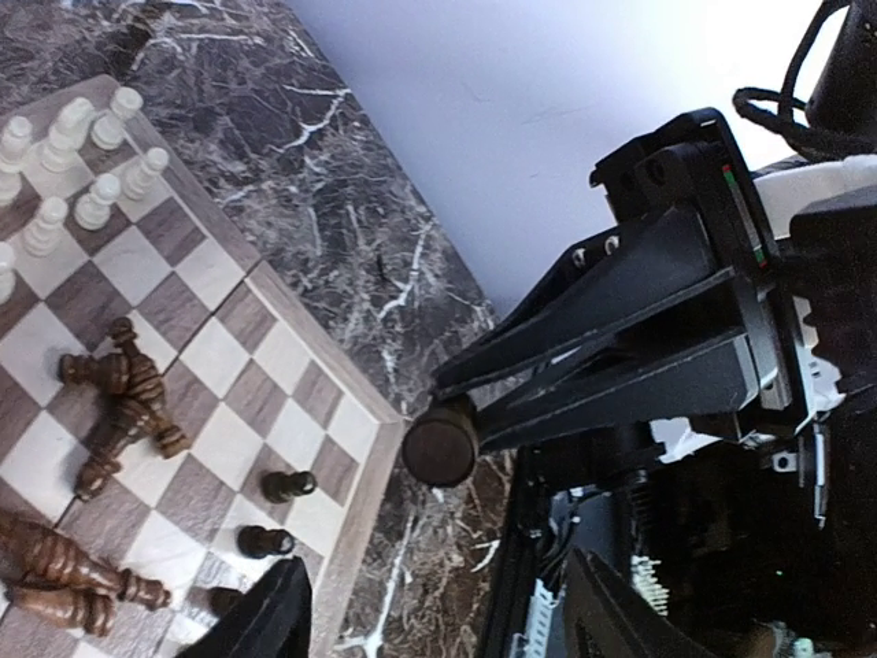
[INFO] the marble near 244,96 forward separation from the gripper tips along the tool axis: 11.9 inches.
[INFO] end effector line-up move for the marble near 244,96: Left by 5.8 inches, up by 4.9 inches.
[INFO] axial distance tip to the board near 266,394: 5.1 inches.
